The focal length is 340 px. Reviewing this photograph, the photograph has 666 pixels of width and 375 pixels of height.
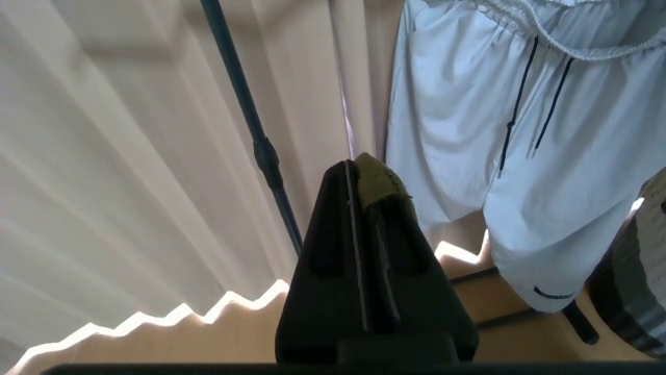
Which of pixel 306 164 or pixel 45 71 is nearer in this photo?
pixel 45 71

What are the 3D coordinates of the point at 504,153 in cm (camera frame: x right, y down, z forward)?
(31.1, -5.6, 60.5)

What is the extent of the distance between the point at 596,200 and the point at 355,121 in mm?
447

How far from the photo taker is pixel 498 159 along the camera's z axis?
2.040 ft

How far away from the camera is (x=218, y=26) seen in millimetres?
407

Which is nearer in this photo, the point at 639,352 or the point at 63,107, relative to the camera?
the point at 63,107

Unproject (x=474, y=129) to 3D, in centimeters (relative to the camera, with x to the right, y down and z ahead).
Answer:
(27.0, -10.3, 63.5)

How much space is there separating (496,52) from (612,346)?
3.281 ft

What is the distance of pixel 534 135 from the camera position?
56.2 cm

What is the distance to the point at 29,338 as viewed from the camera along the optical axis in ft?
4.043

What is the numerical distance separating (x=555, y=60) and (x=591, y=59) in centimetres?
5.2

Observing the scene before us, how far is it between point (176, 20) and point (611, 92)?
0.628 m

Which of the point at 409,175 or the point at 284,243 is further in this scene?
the point at 284,243

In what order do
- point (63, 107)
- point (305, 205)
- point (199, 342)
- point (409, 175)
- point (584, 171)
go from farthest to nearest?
point (199, 342), point (305, 205), point (409, 175), point (63, 107), point (584, 171)

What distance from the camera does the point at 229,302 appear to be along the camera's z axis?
131.3cm

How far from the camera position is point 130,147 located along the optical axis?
2.375 ft

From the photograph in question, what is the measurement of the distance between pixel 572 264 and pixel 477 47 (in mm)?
503

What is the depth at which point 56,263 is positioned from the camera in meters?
0.961

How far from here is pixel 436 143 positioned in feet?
2.304

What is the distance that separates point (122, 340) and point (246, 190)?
89.8 centimetres

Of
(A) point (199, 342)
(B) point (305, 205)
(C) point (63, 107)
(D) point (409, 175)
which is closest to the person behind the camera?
(C) point (63, 107)

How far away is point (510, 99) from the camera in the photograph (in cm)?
54.5

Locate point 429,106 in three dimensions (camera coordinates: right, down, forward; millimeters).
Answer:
(190, -147, 645)
